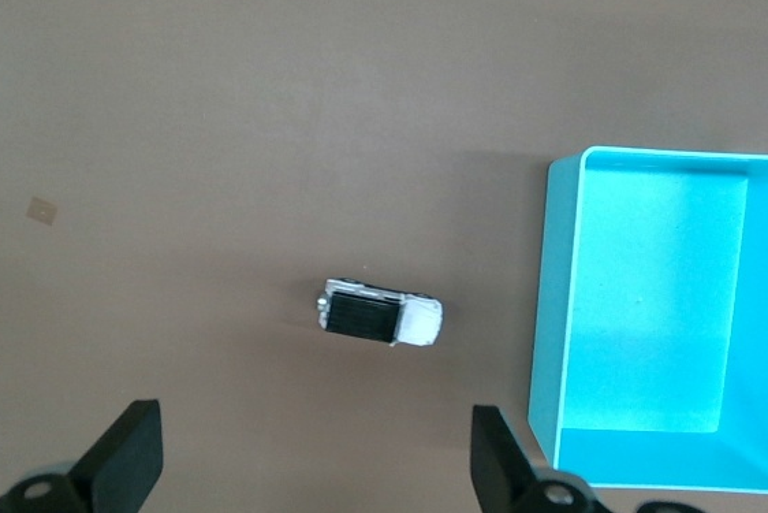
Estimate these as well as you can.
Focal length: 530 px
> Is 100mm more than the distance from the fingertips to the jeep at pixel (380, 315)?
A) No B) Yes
A) No
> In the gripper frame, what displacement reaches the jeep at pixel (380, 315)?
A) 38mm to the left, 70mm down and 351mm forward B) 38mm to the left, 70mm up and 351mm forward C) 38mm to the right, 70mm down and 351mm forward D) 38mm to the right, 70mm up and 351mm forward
C) 38mm to the right, 70mm down and 351mm forward
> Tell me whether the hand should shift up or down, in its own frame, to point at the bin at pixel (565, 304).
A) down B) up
A) down
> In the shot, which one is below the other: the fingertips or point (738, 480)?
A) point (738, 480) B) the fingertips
A) point (738, 480)
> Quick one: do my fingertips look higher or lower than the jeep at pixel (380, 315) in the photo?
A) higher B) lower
B) lower
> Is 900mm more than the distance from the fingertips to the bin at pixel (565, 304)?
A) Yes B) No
A) Yes
